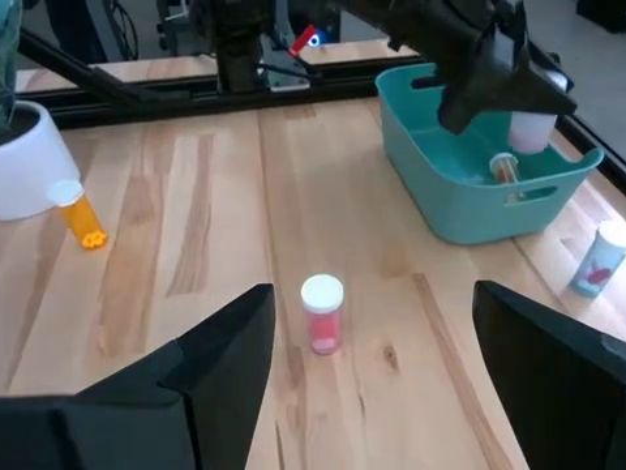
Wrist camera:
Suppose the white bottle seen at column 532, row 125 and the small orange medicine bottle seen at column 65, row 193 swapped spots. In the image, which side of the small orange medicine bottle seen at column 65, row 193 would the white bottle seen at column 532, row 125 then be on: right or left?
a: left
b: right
a
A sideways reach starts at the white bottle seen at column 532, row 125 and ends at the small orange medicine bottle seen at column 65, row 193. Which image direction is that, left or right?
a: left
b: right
a
